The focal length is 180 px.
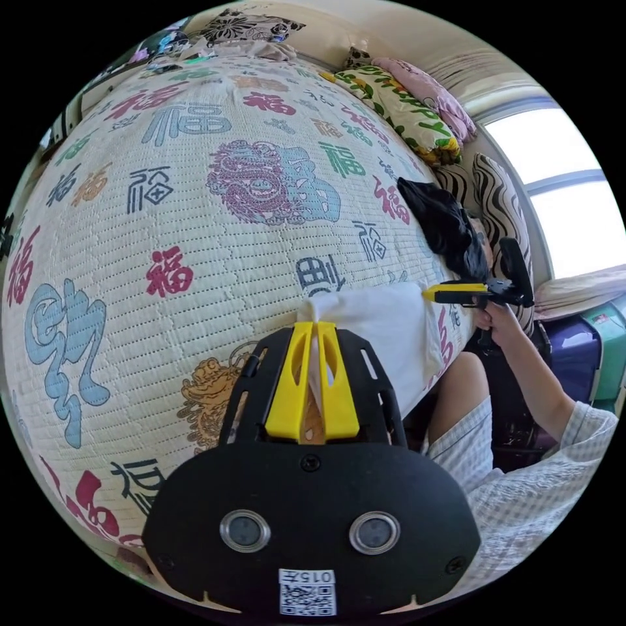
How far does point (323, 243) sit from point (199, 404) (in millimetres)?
210

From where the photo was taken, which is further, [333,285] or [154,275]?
[333,285]

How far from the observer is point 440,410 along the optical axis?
1.187ft

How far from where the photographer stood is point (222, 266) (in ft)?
0.491

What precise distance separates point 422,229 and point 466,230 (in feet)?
0.477

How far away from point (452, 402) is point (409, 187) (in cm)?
53.5

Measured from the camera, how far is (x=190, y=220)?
0.134 metres

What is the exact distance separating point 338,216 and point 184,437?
0.304 m

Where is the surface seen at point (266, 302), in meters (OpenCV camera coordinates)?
(-0.046, -0.016, 0.170)

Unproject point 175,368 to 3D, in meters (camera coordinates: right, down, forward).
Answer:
(-0.116, 0.041, 0.122)

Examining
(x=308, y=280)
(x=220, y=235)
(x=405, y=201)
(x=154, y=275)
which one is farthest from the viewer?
(x=405, y=201)

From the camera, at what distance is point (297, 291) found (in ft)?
0.608

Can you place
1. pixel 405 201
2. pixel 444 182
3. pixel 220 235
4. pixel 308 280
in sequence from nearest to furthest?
1. pixel 220 235
2. pixel 308 280
3. pixel 405 201
4. pixel 444 182

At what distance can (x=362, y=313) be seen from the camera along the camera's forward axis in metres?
0.208

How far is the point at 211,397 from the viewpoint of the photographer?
135 millimetres

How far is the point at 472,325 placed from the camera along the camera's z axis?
0.517 m

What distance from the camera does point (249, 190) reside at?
16.6 centimetres

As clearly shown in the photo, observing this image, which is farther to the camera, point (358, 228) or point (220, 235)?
point (358, 228)

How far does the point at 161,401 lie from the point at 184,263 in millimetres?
120

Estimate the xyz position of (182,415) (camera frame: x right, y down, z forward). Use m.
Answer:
(-0.112, 0.082, 0.118)

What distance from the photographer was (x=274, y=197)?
18.0cm

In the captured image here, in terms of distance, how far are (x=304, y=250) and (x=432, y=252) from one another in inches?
13.57

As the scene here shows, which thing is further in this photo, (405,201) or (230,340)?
(405,201)
